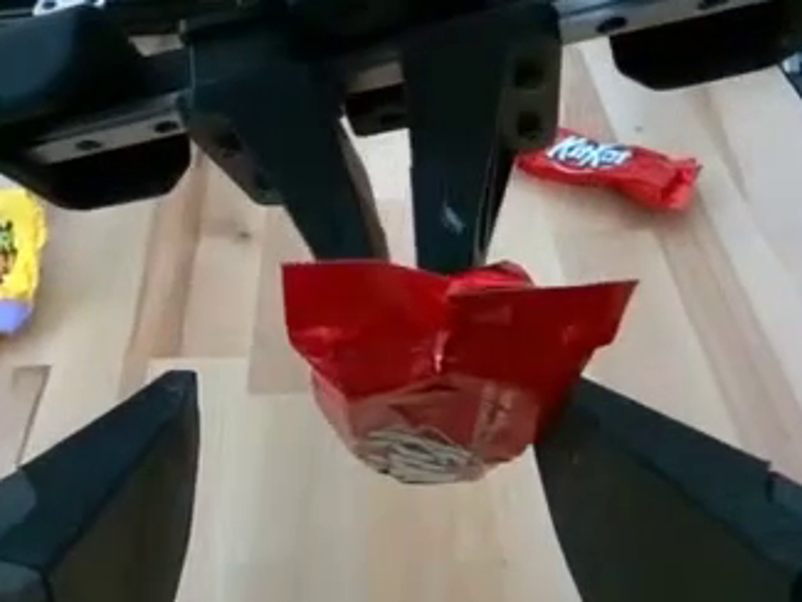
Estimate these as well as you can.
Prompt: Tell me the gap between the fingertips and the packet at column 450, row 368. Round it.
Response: Approx. 2 cm

